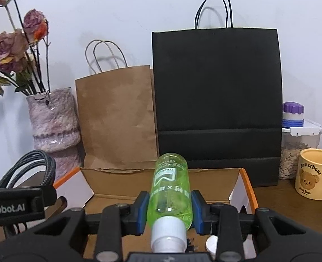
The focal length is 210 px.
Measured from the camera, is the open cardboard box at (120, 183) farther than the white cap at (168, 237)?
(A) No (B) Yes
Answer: B
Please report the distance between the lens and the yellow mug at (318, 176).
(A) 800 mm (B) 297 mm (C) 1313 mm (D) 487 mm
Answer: B
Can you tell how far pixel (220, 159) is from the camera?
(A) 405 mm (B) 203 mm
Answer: A
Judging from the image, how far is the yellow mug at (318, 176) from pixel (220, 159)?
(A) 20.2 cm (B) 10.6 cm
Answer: A
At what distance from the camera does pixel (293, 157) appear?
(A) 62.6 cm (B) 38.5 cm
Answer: B
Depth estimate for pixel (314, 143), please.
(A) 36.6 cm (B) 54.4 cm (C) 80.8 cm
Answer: A
